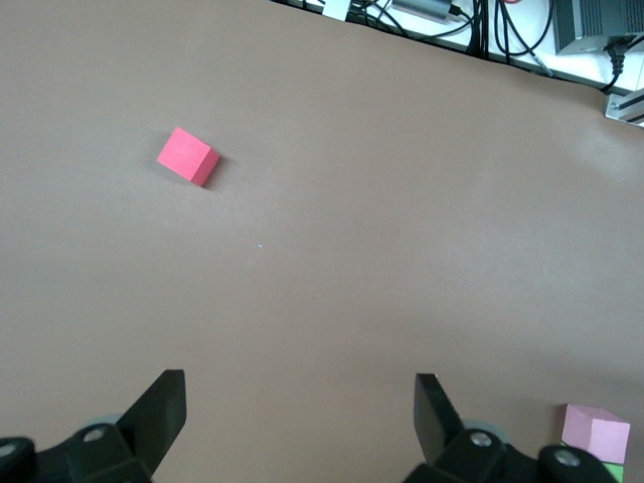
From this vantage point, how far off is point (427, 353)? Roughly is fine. ~0.65 m
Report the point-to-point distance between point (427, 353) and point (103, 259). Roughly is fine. ~0.55 m
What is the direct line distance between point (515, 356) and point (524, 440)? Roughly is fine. ~0.14 m
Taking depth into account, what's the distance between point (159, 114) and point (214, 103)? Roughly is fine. ~0.09 m
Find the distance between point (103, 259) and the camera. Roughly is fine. ~0.63 m
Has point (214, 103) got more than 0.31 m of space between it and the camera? Yes
